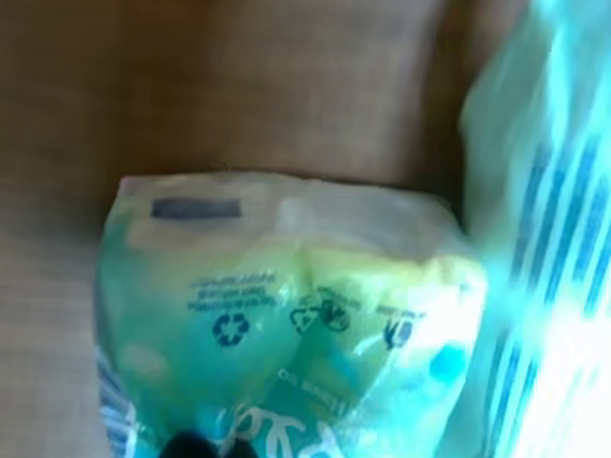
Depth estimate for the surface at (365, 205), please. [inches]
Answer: Depth: 3.7 in.
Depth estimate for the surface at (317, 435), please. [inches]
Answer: Depth: 3.4 in.
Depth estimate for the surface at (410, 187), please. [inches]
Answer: Depth: 3.8 in.
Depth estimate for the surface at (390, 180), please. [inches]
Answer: Depth: 3.8 in.
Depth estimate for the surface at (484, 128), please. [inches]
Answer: Depth: 3.6 in.
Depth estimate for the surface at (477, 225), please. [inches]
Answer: Depth: 3.7 in.
